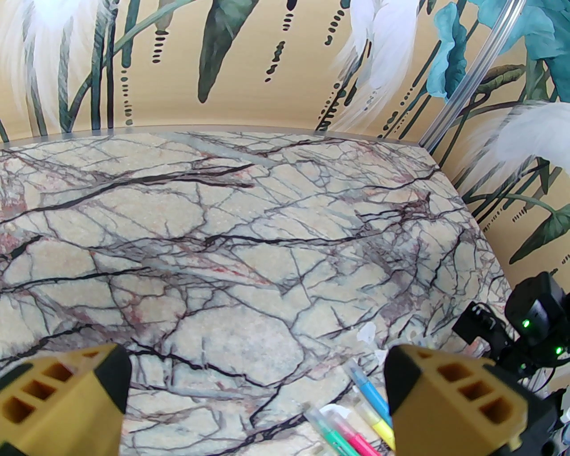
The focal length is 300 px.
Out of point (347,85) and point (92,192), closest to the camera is point (92,192).
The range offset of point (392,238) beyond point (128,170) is 3.1 in.
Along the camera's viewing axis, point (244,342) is 11.3 in out.
